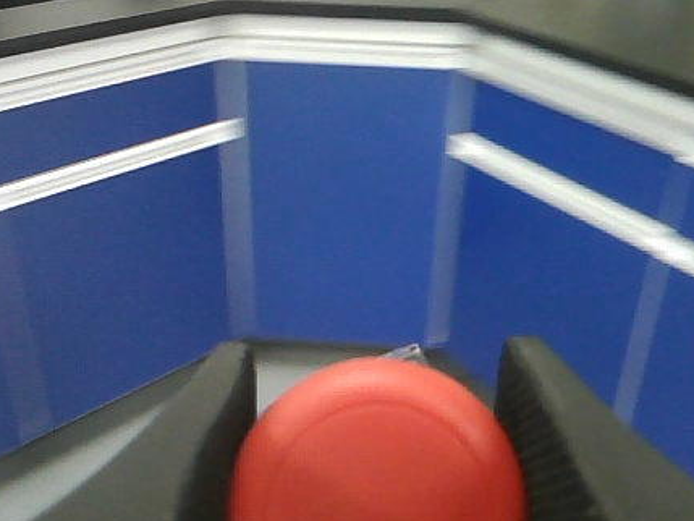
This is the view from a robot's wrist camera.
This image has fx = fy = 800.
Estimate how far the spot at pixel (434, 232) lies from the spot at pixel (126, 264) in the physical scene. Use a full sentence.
A string stretched from the spot at pixel (126, 264) to the spot at pixel (434, 232) would measure 1.7 ft.

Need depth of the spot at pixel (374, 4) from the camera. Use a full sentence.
The spot at pixel (374, 4) appears at a camera distance of 4.0 ft.

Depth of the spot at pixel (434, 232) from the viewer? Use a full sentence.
The range from the camera to the spot at pixel (434, 232) is 4.7 ft.

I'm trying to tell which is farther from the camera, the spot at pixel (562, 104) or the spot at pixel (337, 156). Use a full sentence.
As for the spot at pixel (562, 104) and the spot at pixel (337, 156), the farther away is the spot at pixel (337, 156).

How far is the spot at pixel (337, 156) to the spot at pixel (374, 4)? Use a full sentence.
Taking depth into account, the spot at pixel (337, 156) and the spot at pixel (374, 4) are 0.9 ft apart.

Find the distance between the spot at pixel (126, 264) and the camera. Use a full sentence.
The spot at pixel (126, 264) is at a depth of 4.5 ft.

